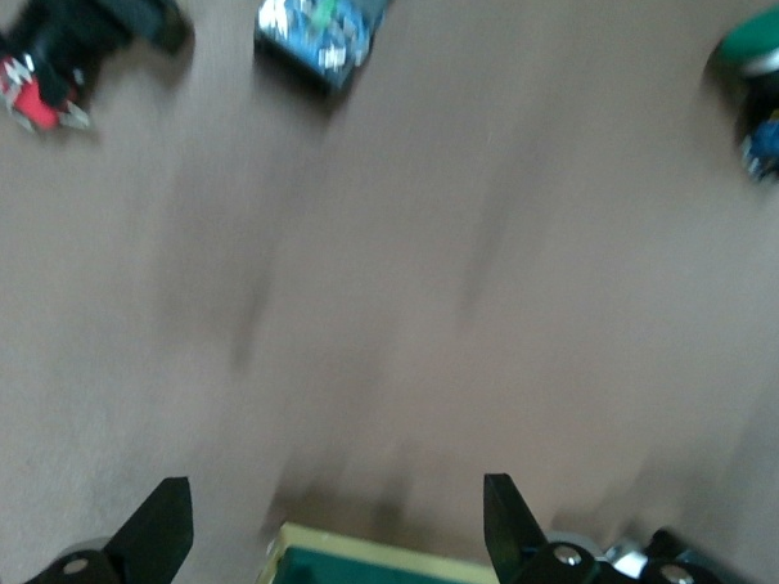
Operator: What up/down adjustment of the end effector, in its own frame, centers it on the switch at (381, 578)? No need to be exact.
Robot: down 0.07 metres
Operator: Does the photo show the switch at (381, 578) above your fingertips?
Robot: no
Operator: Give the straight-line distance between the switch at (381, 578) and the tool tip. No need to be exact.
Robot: 0.08 metres
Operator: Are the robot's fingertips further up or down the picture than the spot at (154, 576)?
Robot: up
